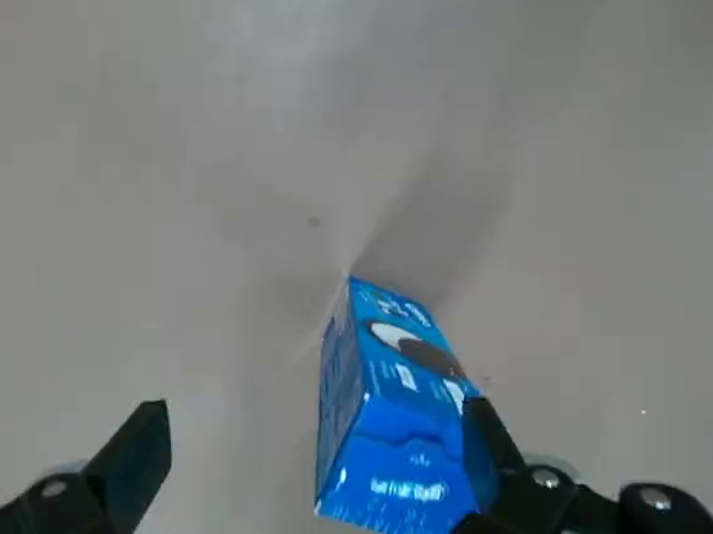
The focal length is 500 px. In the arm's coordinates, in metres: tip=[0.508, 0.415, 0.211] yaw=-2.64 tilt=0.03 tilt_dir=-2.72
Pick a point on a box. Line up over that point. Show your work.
Box: pixel (395, 387)
Going straight down, the gripper lands at: (327, 271)
Gap right in the picture ~ 0.029 m
Gap up in the picture ~ -0.015 m
Picture right, in the arm's axes = (cos(yaw), sin(yaw)) = (cos(-2.64), sin(-2.64)) = (-0.877, -0.481)
Picture up, in the arm's axes = (-sin(yaw), cos(yaw)) = (0.481, -0.877)
Move = gap right * picture right + gap up * picture up = 0.029 * (-0.877, -0.481) + (-0.015) * (0.481, -0.877) = (-0.033, -0.001) m
Target = tip + move = (0.508, 0.415) + (-0.033, -0.001) = (0.475, 0.414) m
Distance to move = sqrt((-0.033)**2 + (-0.001)**2) = 0.033 m
Already lined up (within 0.02 m)? 0.033 >= 0.02, so no
